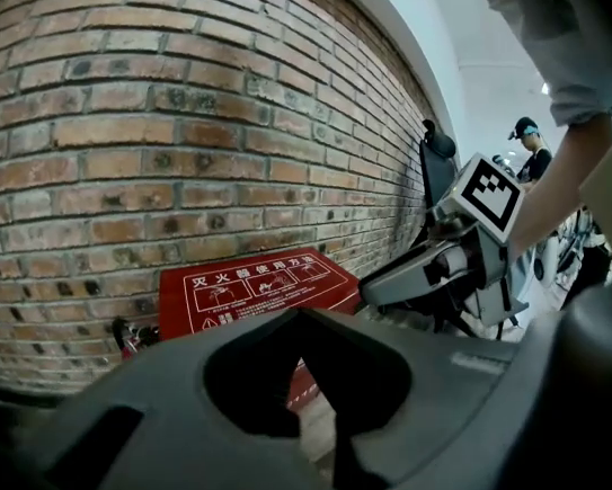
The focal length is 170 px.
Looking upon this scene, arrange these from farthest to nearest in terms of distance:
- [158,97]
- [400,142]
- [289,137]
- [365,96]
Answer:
1. [400,142]
2. [365,96]
3. [289,137]
4. [158,97]

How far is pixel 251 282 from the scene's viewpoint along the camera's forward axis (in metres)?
0.29

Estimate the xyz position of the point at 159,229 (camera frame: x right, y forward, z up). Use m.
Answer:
(-0.277, 0.256, 0.024)

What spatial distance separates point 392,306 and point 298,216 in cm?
87.3

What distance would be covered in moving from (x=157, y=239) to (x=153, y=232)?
1.5 cm

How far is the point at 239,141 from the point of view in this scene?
293mm

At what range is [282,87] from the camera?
29.5cm

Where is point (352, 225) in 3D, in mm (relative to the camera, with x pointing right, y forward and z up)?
(183, 659, 74)

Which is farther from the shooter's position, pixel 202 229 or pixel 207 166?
pixel 202 229

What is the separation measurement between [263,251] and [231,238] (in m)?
0.10

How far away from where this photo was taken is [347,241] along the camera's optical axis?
678 mm

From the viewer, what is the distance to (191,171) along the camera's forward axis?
0.26 metres

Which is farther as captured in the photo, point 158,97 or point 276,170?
point 276,170

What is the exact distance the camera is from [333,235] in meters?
0.60

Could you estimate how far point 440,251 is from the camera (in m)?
0.13

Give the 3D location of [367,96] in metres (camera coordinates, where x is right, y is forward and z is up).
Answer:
(0.240, 0.475, 0.540)

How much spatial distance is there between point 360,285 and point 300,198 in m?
0.32

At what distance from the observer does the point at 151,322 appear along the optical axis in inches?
11.70

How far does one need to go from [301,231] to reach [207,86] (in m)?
0.42

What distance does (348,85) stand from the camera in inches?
16.00

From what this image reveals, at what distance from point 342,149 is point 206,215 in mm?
438

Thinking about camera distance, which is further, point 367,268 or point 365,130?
point 367,268

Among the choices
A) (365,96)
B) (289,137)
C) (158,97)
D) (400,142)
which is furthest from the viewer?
(400,142)
